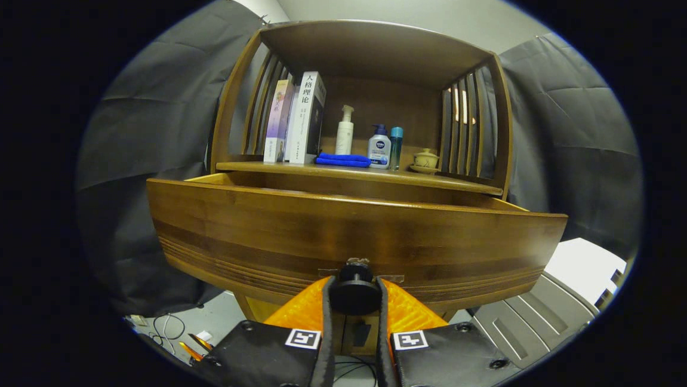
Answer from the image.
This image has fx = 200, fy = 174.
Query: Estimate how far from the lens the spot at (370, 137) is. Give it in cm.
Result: 62.4 cm
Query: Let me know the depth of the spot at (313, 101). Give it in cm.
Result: 41.4 cm
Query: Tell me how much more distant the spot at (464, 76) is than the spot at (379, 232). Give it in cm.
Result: 26.7 cm
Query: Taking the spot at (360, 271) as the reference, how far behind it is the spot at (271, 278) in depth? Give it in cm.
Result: 2.3 cm
